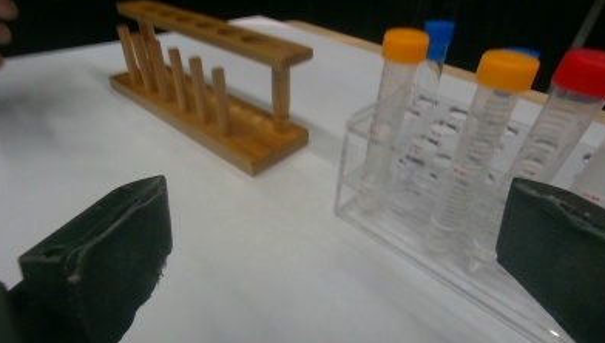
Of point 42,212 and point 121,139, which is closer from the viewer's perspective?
point 42,212

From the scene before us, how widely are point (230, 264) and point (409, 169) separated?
0.377 feet

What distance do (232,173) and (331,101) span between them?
0.16m

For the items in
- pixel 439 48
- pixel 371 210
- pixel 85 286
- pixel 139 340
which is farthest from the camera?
pixel 371 210

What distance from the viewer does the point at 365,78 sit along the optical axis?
0.43 meters

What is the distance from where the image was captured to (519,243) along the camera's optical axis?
3.09 inches

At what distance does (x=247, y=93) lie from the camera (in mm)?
385

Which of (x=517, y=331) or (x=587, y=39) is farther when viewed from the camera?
(x=587, y=39)

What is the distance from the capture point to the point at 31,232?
209 millimetres

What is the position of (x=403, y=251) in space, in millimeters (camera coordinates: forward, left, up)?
(208, -62, -49)

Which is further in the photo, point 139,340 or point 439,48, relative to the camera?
point 439,48

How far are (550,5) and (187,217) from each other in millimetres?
2205

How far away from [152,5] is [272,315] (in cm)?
33.8

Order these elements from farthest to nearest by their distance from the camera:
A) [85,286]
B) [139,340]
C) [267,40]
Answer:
[267,40] > [139,340] > [85,286]

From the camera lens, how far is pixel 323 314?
0.17m

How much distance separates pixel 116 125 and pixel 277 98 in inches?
6.53

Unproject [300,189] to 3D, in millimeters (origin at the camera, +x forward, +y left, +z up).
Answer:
(253, 2, -13)

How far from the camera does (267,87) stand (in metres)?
0.40

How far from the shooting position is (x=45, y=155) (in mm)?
276

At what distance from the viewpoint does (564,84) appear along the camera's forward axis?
4.72 inches

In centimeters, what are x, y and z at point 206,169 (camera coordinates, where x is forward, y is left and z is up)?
(26.8, 7.7, 0.2)

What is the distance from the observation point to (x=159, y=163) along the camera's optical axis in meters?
0.27

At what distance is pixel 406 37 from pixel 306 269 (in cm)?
13.3
